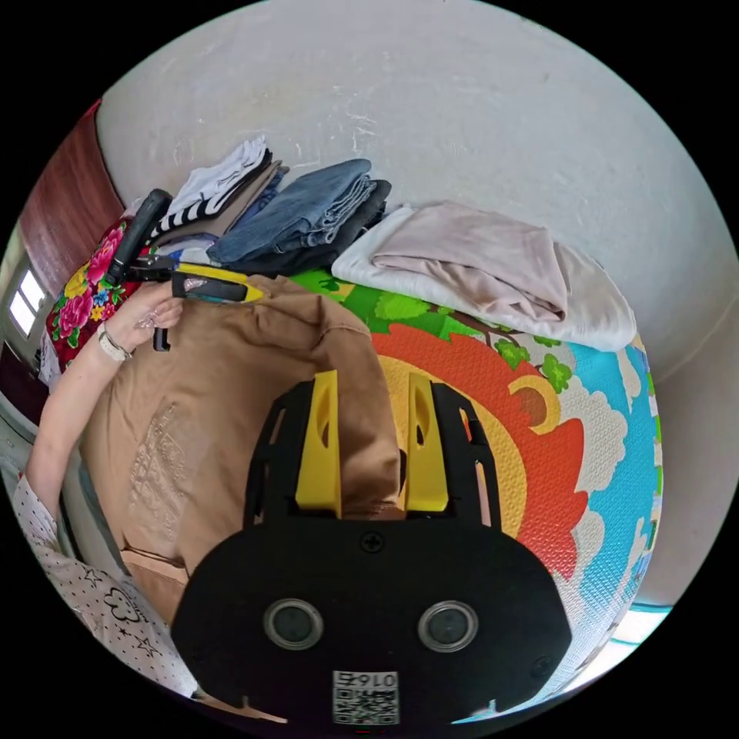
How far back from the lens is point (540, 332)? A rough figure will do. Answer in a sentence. Point (540, 332) has a depth from the camera of 245 millimeters.
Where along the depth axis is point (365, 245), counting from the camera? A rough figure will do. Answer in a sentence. Looking through the camera, point (365, 245) is about 352 millimeters away.
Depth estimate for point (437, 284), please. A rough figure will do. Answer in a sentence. Measured from the camera, point (437, 284) is 281 millimeters away.
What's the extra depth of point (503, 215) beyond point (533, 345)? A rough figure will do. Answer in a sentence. Along the depth axis, point (503, 215) lies beyond point (533, 345) by 93 millimeters.
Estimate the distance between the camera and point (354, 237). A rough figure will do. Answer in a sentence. Point (354, 237) appears at a camera distance of 351 millimeters.
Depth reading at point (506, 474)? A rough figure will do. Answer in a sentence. The range from the camera to point (506, 474) is 179 millimeters.
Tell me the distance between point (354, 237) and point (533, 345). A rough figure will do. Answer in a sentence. Between point (354, 237) and point (533, 345), the distance is 349 millimeters.
